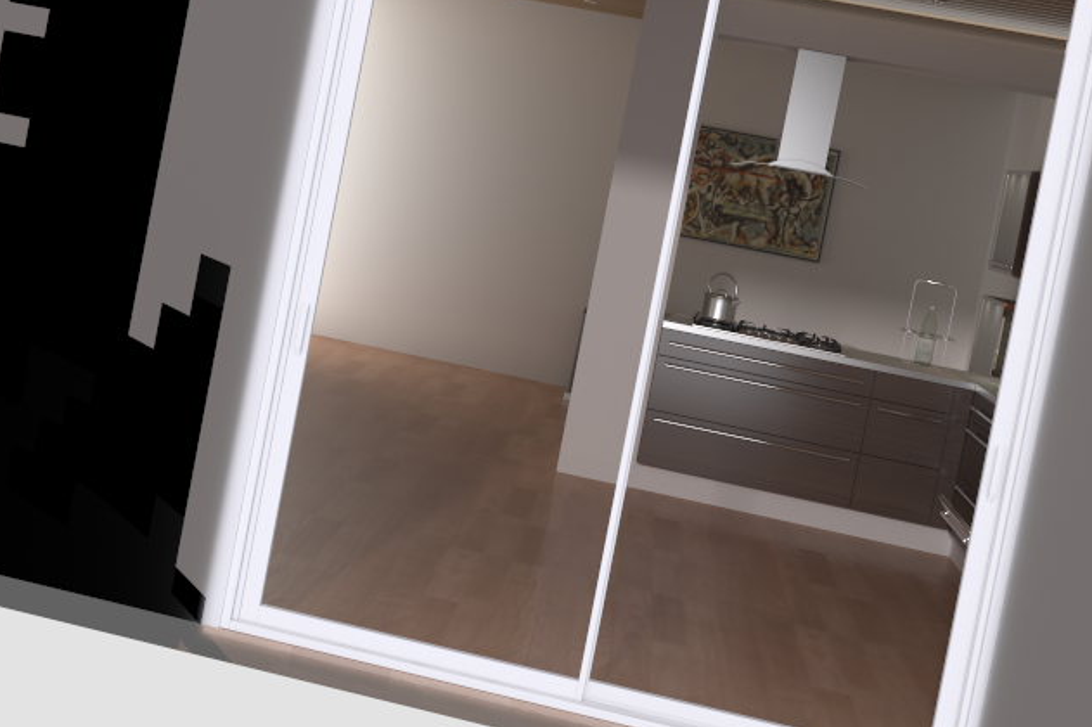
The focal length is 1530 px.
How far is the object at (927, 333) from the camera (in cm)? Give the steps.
Edges: (932, 307), (921, 365)
Real size ≈ 31.4 cm
Size in pixels = √((932 - 921)² + (365 - 307)²) = 59 px
Distance from the camera = focal length · real size / size in pixels = 1530 · 31.4 / 59 = 814.3 cm
